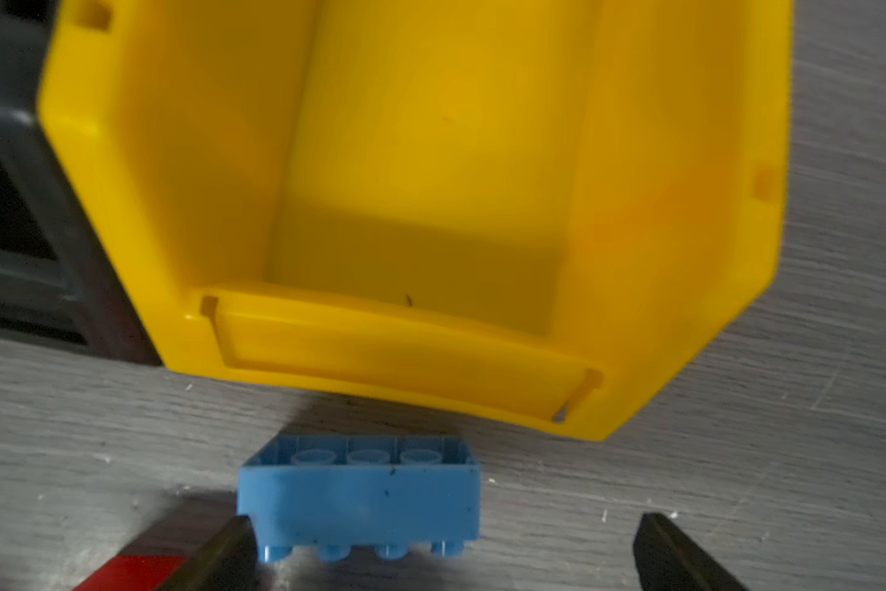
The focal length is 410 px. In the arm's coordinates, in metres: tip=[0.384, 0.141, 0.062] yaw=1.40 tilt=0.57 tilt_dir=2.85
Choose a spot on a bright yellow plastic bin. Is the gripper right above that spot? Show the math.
Bright yellow plastic bin: pixel (398, 349)
Spot straight below the gripper: (456, 504)
Gap right in the picture ≈ -0.016 m
Gap up in the picture ≈ 0.039 m
Picture right, in the arm's axes = (cos(yaw), sin(yaw)) = (cos(1.40), sin(1.40)) = (0.170, 0.985)
Picture up, in the arm's axes = (-sin(yaw), cos(yaw)) = (-0.985, 0.170)
Move = gap right × picture right + gap up × picture up = -0.016 × (0.170, 0.985) + 0.039 × (-0.985, 0.170) = (-0.041, -0.009) m
Goal = tip + move = (0.384, 0.141) + (-0.041, -0.009) = (0.343, 0.132) m
Length of the move = √((-0.041)² + (-0.009)²) = 0.042 m
Lined up (within 0.02 m)? 0.042 ≥ 0.02, so no
